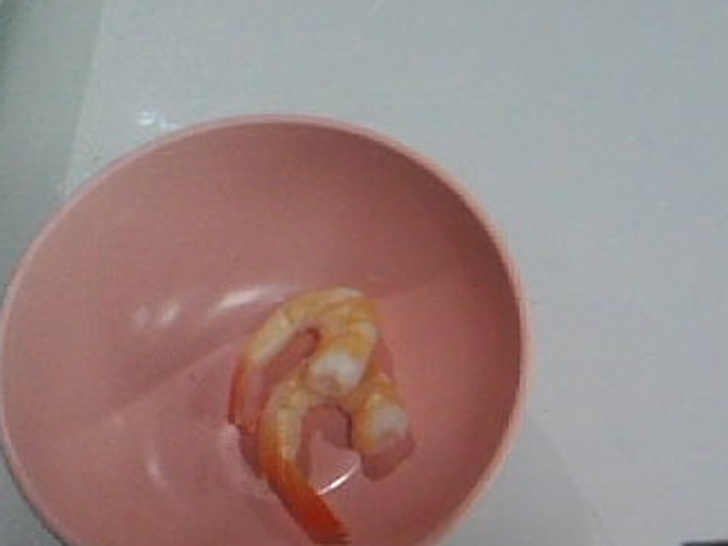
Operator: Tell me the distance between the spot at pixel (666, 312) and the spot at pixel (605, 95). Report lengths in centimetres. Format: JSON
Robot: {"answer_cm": 8.7}
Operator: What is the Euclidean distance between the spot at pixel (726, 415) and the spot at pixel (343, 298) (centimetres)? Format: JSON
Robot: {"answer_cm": 12.1}
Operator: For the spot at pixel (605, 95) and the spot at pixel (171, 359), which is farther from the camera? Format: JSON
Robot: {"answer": "spot at pixel (605, 95)"}
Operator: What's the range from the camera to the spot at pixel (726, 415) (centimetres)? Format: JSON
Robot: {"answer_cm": 32.9}
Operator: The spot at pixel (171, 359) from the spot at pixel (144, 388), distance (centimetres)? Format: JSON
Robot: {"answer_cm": 1.2}
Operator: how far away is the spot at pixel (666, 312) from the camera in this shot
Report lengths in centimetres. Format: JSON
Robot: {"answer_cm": 34.7}
